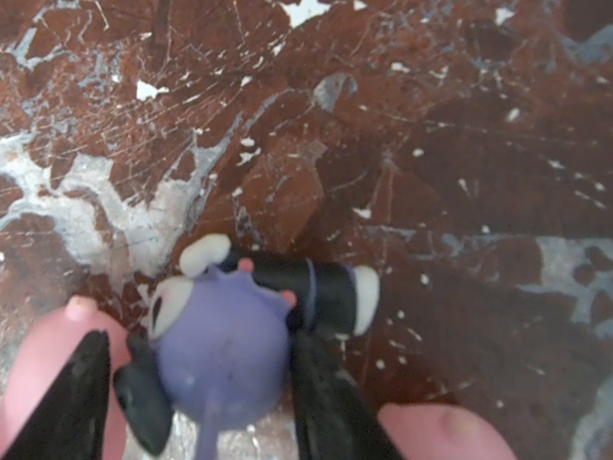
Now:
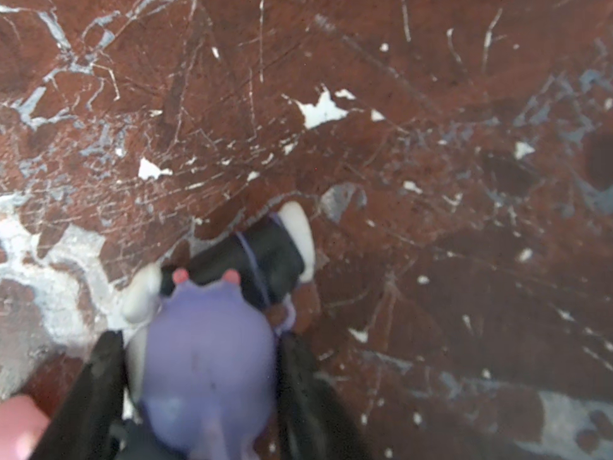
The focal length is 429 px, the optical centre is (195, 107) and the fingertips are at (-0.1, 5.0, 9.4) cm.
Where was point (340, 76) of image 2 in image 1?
out of view
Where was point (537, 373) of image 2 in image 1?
[533, 221]
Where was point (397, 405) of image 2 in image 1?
[404, 270]
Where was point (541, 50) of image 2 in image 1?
out of view
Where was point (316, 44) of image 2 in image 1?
out of view
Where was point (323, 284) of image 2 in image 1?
[324, 170]
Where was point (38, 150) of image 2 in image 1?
[37, 88]
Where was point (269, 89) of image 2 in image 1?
out of view
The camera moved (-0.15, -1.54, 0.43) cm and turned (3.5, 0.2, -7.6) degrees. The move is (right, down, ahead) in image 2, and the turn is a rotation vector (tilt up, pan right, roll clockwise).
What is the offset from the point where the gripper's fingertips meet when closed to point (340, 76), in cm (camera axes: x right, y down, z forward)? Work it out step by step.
Match in image 1: out of view, so can't triangulate
Estimated depth ~ 11.9 cm
Right of the camera = (x - centre x) * depth / focal length = (340 - 195) * 11.9 / 429 = 4.0 cm
Down from the camera = (y - centre y) * depth / focal length = (76 - 107) * 11.9 / 429 = -0.9 cm
From the fingertips = (right, down, depth) - fingertips = (4.0, -0.9, 11.9) - (-0.1, 5.0, 9.4) = (4.1, -5.9, 2.5) cm
Would the fingertips close on that exact spot? no
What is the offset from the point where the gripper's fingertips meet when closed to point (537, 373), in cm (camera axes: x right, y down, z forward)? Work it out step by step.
Match in image 1: (533, 221)
Lens distortion: small, but non-square pixels can throw off triangulation
Estimated depth ~ 10.5 cm
Right of the camera ~ 8.4 cm
Down from the camera ~ 6.1 cm
From the fingertips = (right, down, depth) - fingertips = (8.4, 6.1, 10.5) - (-0.1, 5.0, 9.4) = (8.5, 1.1, 1.1) cm
Would the fingertips close on that exact spot? no
